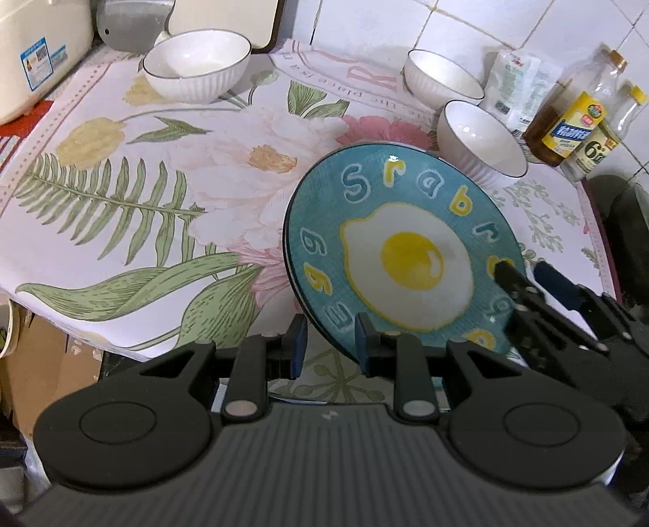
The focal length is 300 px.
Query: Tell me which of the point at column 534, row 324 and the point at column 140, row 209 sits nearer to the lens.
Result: The point at column 534, row 324.
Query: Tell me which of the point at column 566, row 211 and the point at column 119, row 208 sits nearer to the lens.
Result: The point at column 119, row 208.
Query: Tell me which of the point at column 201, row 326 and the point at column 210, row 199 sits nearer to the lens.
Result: The point at column 201, row 326.
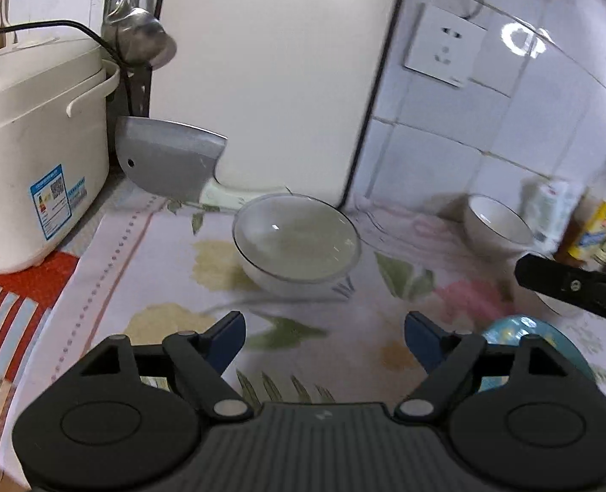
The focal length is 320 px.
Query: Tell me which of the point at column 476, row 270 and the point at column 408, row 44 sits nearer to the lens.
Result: The point at column 408, row 44.
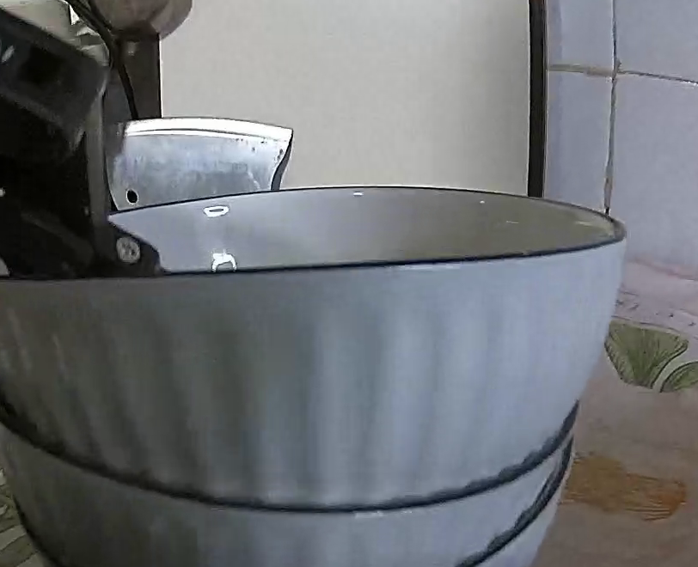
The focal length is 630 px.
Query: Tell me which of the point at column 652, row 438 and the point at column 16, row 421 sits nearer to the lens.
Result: The point at column 16, row 421.
